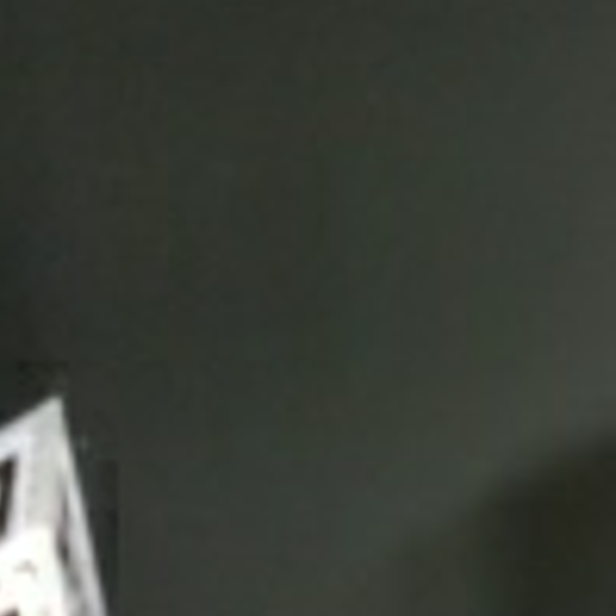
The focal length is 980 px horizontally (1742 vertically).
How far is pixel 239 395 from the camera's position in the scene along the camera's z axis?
17.8cm

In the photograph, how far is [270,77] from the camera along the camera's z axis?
0.17 m

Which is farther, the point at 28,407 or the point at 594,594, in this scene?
the point at 594,594

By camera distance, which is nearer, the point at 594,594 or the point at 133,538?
the point at 133,538

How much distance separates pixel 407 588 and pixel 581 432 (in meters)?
0.04

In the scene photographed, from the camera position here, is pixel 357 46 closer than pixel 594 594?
Yes

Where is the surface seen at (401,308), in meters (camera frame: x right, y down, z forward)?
(0.017, 0.000, 0.181)

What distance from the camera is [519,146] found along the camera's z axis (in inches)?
7.11

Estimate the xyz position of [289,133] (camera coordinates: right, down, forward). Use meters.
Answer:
(-0.003, -0.017, 0.171)

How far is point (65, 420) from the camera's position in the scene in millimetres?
172

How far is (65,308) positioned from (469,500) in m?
0.08

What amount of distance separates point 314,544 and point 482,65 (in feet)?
0.20

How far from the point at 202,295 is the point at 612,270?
0.08 m

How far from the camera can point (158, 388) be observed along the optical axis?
0.17m

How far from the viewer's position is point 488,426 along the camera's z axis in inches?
7.47

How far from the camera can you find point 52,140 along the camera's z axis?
164 mm

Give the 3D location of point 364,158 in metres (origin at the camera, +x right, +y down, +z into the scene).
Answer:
(0.010, -0.015, 0.175)

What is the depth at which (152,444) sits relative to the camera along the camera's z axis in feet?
0.58

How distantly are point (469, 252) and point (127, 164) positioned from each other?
0.207 ft

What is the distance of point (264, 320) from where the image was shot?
177mm

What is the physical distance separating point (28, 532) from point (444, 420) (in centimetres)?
7.9
